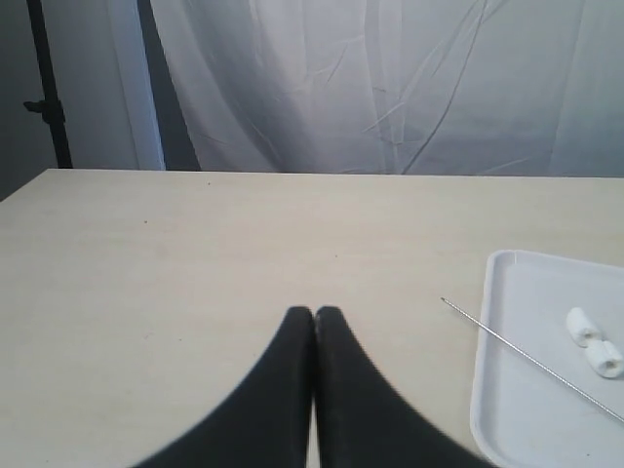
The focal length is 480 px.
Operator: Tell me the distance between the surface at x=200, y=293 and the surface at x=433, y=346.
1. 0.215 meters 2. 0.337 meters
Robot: 1. 0.215 meters
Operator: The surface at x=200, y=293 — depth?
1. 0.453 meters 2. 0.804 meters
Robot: 1. 0.453 meters
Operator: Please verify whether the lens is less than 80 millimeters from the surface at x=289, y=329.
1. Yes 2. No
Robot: 2. No
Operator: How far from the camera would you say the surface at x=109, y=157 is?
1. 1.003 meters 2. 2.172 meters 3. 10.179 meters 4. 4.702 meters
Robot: 1. 1.003 meters
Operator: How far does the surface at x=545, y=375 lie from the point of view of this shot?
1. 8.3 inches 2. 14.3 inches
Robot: 2. 14.3 inches
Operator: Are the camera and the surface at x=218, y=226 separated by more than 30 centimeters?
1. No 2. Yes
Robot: 2. Yes
